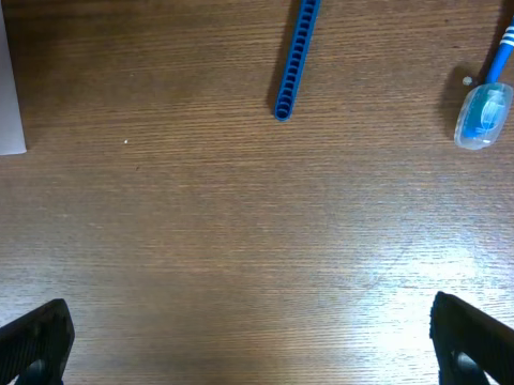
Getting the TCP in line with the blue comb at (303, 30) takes 3.8 centimetres to the right and 7.3 centimetres up.
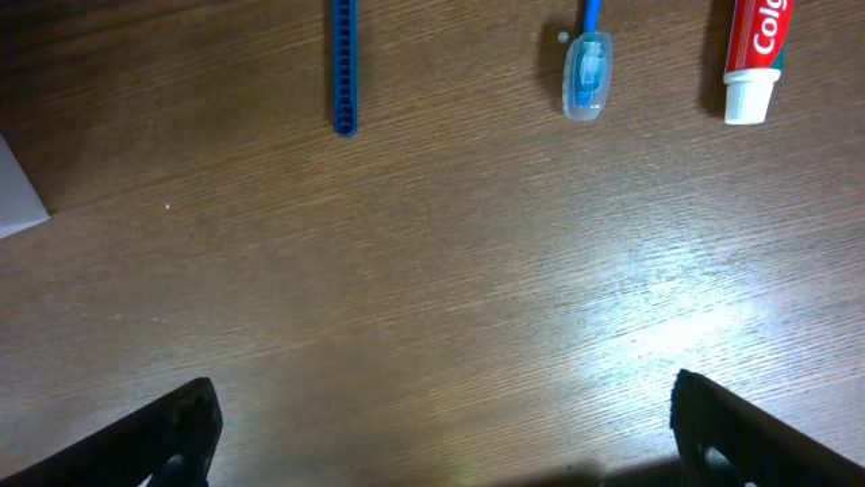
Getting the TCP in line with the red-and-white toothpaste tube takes 15.2 centimetres to the right and 6.7 centimetres up.
